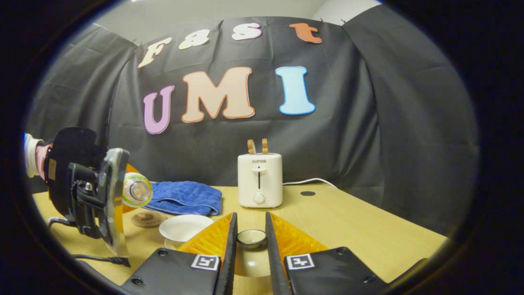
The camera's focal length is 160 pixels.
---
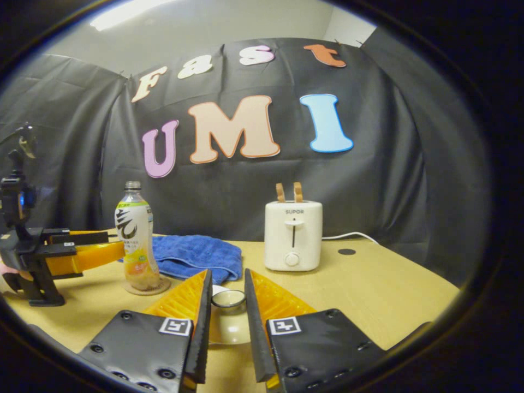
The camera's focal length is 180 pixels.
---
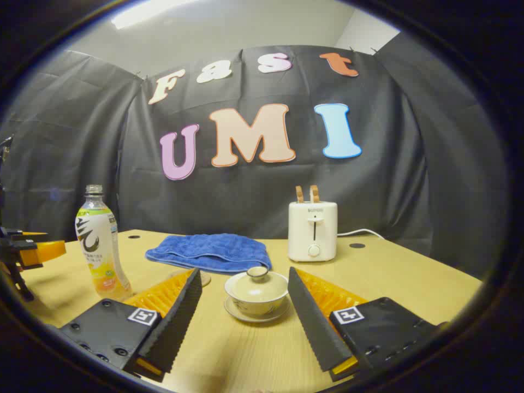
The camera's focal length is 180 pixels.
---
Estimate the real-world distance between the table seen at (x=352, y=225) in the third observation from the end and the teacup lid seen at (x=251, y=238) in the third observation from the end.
Roughly 269 mm.
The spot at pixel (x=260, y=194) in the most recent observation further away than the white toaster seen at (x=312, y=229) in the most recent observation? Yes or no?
Yes.
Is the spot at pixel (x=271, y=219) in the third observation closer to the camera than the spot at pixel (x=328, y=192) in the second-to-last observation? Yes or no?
No.
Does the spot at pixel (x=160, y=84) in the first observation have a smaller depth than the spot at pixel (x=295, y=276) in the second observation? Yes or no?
No.
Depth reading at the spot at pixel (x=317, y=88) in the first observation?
Roughly 675 mm.
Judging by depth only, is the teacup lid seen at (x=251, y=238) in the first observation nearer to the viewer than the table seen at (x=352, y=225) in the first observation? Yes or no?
Yes.
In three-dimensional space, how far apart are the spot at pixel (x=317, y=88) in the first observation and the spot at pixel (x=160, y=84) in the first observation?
Roughly 901 mm.
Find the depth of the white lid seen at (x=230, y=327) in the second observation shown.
Roughly 91 mm.
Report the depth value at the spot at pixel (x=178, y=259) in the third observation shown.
Roughly 376 mm.
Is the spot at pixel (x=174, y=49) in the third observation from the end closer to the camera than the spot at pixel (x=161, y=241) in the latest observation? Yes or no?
No.
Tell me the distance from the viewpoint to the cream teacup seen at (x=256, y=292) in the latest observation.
Roughly 180 mm.
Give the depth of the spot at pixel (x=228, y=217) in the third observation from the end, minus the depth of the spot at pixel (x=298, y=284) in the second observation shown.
-170 mm.
